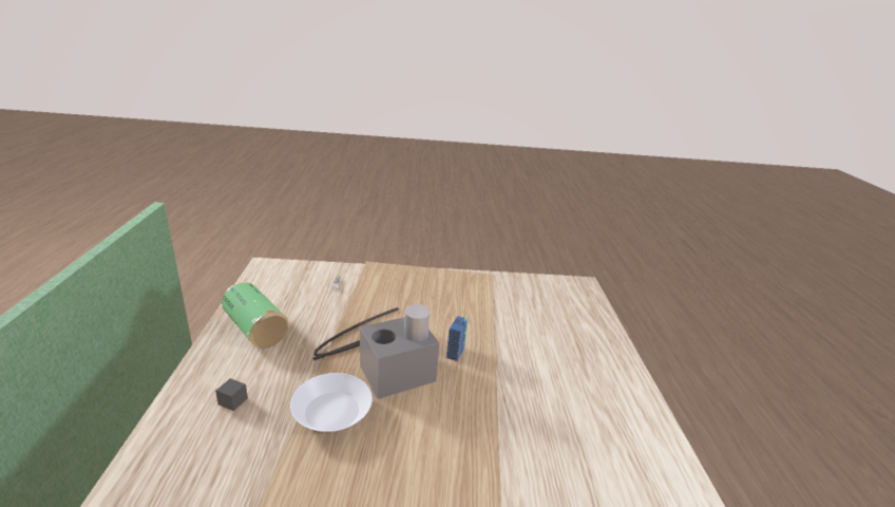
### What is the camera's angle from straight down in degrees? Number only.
63

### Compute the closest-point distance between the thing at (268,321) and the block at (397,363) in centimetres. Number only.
13.8

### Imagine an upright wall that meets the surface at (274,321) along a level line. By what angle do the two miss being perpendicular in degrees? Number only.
89

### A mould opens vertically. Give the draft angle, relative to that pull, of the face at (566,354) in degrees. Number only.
90

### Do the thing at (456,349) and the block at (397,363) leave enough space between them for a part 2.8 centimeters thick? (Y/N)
Y

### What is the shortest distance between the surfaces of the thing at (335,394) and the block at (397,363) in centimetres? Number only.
1.3

